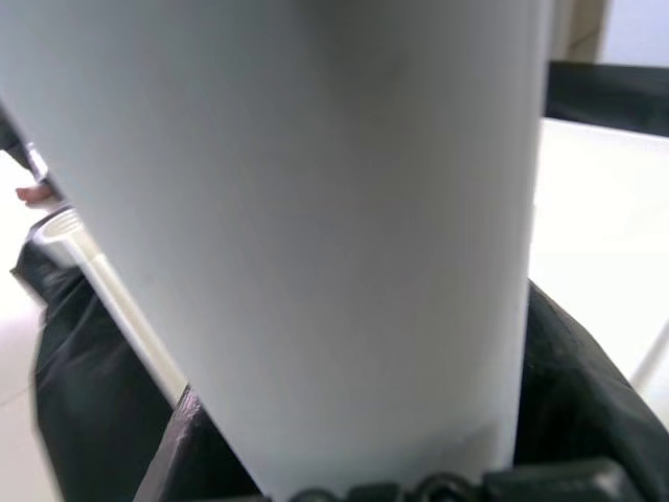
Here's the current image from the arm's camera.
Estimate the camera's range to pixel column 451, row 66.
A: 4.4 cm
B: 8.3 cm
A
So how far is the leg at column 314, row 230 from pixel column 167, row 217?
1.7 cm
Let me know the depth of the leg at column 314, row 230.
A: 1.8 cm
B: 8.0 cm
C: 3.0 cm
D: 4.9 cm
D
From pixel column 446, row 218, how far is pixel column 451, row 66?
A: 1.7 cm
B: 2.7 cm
A
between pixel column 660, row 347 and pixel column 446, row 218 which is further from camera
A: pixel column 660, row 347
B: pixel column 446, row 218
A
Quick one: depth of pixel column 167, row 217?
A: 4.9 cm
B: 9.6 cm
A
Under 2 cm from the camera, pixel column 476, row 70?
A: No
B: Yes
A
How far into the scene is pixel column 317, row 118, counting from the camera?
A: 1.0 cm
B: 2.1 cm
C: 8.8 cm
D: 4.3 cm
D
